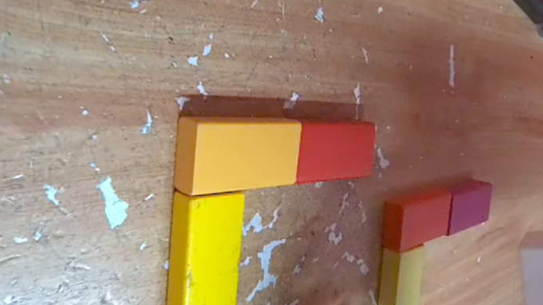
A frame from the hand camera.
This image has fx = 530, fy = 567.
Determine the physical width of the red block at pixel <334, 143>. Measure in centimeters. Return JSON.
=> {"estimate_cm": 2.9}
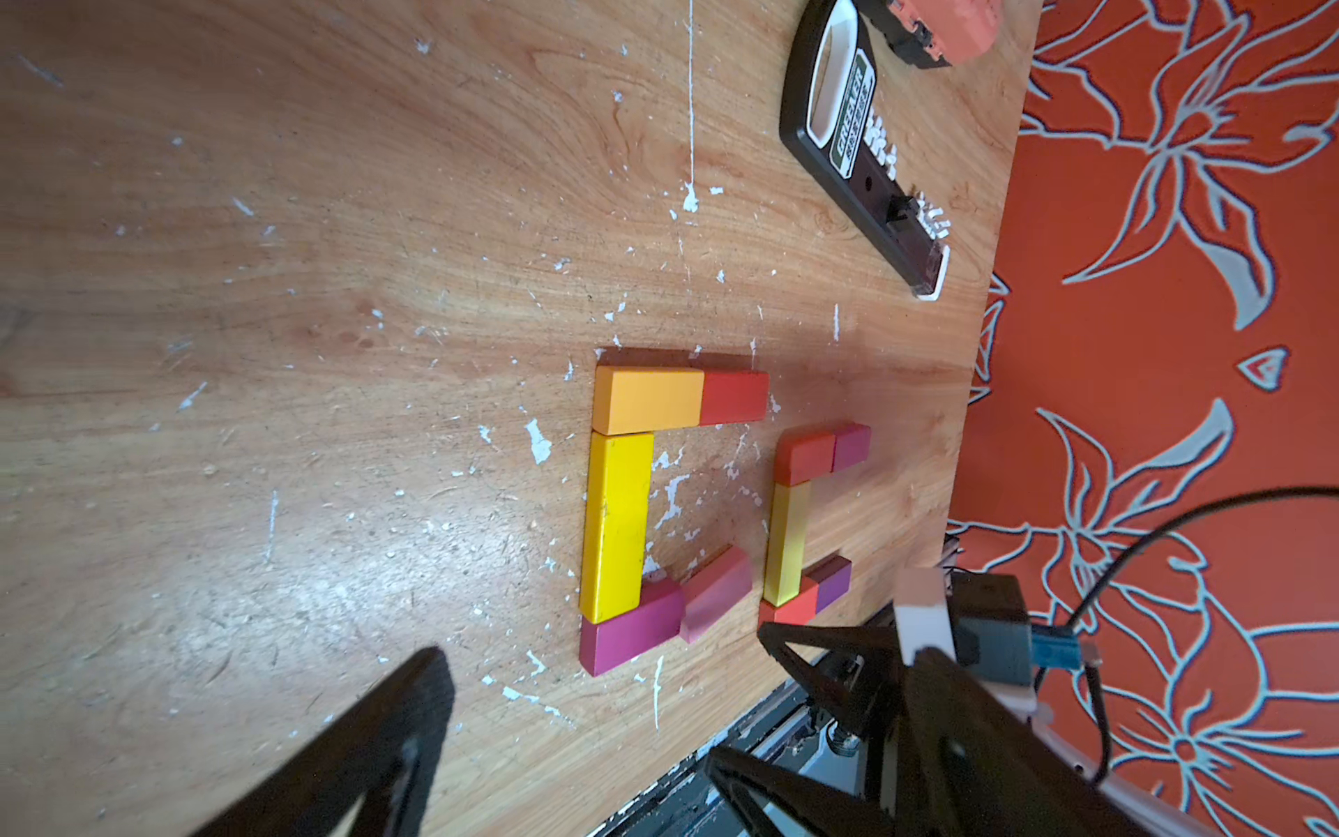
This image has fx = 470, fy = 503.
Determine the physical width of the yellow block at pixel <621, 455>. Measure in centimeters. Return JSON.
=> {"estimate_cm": 3.2}
